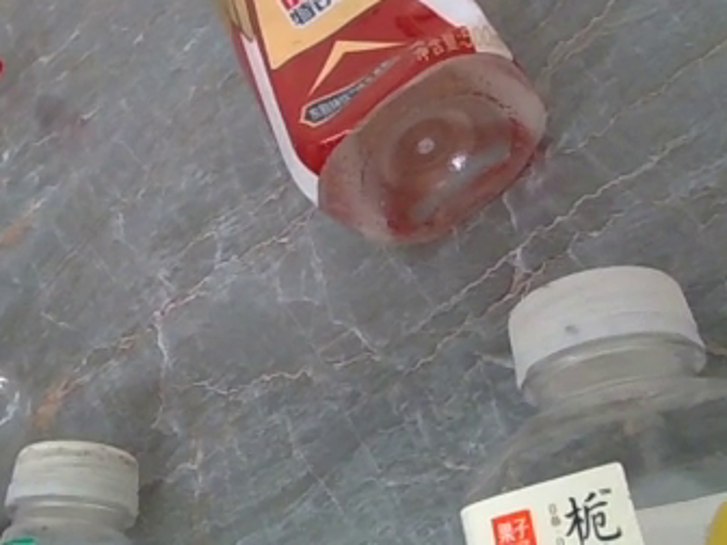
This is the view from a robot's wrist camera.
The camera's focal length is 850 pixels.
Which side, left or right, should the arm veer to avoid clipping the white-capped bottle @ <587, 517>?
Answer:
Left
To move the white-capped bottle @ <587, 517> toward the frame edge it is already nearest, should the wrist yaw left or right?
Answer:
Left
